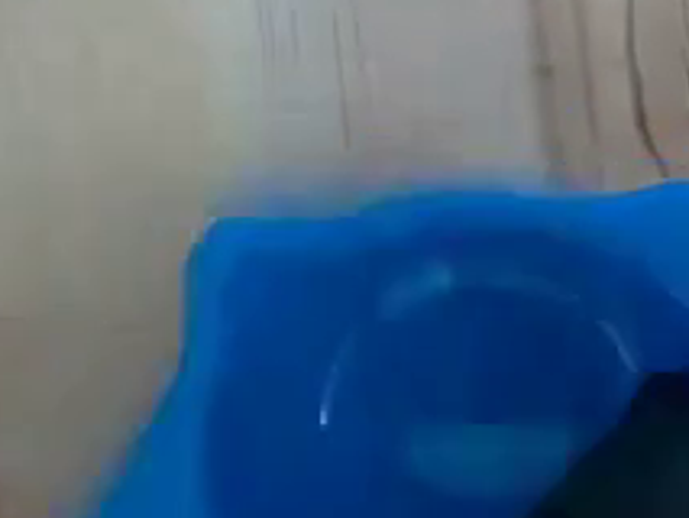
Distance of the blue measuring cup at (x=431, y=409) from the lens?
Maybe 11.9 centimeters.

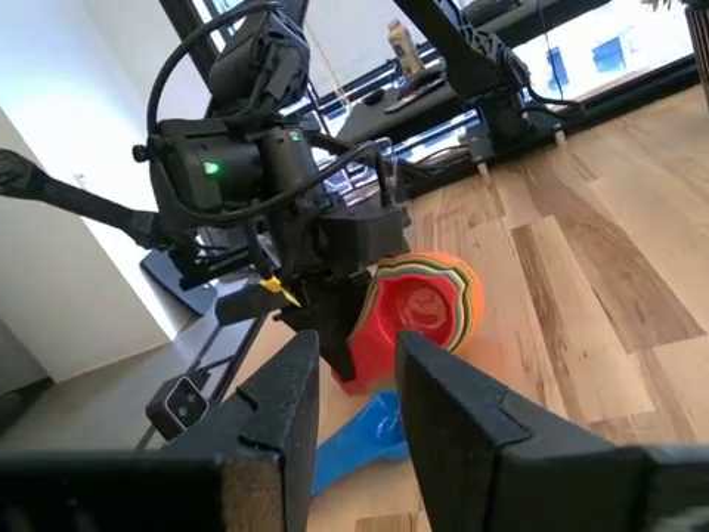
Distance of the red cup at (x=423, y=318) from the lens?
Maybe 36.3 centimeters.

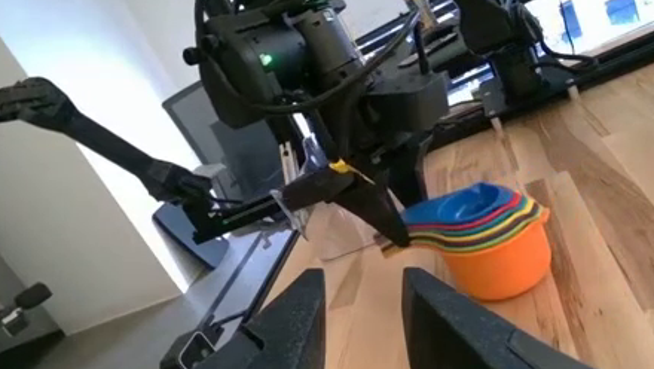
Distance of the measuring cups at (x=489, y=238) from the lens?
Maybe 34.3 centimeters.

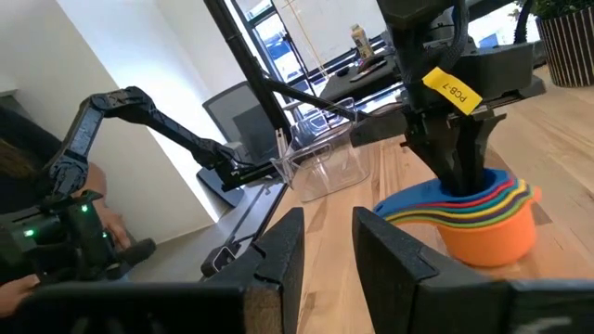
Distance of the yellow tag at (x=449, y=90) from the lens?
Maybe 23.8 centimeters.

